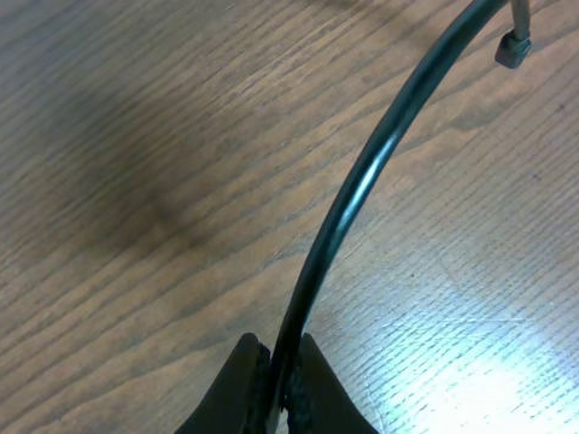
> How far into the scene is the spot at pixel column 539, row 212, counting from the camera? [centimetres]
20.2 centimetres.
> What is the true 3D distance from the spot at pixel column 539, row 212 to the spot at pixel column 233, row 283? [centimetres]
16.1 centimetres.
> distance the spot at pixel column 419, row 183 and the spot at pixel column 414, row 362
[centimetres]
9.0 centimetres.
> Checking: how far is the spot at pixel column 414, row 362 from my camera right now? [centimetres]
19.8 centimetres.
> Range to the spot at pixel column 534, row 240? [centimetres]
20.2 centimetres.
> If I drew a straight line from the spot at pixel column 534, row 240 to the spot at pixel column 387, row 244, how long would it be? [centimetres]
7.5 centimetres.
